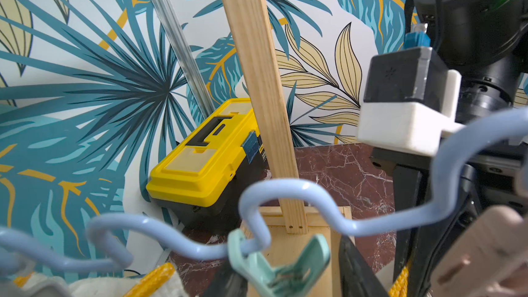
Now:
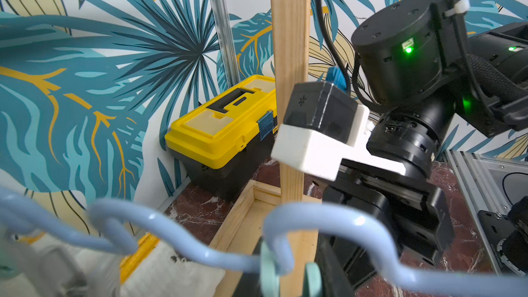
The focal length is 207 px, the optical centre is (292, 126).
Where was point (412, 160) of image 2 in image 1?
moved
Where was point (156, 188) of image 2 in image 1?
[148, 245]
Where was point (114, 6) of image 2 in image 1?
[62, 65]
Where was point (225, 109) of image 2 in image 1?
[205, 142]
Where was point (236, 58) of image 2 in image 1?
[206, 88]
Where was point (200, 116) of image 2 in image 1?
[180, 155]
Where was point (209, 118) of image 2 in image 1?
[191, 155]
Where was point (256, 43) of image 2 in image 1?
[223, 68]
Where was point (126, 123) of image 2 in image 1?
[100, 185]
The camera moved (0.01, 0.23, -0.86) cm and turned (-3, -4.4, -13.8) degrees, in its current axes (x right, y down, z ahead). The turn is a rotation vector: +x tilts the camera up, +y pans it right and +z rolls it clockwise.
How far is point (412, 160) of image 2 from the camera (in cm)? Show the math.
Match in image 1: it moved, so can't triangulate
Depth by eye ≈ 16.1 cm
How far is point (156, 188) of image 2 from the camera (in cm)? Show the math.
Match in image 1: (148, 245)
Lens distortion: small, but non-square pixels can throw off triangulation
Depth by eye ≈ 52.5 cm
